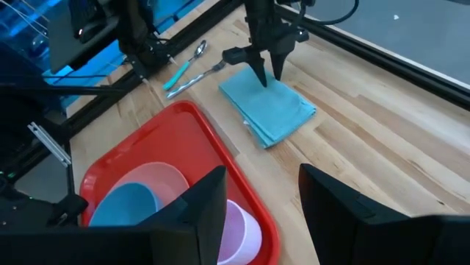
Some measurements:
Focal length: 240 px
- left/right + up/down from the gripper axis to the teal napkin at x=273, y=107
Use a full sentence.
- The in-plane displacement from the gripper axis to the teal napkin at x=273, y=107 amounts to 6.0 cm right and 7.0 cm down.
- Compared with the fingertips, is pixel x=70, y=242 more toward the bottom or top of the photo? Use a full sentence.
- Pixel x=70, y=242 is closer to the bottom edge than the fingertips.
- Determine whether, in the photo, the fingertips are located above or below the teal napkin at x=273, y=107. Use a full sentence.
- In the photo, the fingertips are below the teal napkin at x=273, y=107.
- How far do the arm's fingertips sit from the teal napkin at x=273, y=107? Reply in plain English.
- Straight-line range from the fingertips to the teal napkin at x=273, y=107: 39.9 cm.
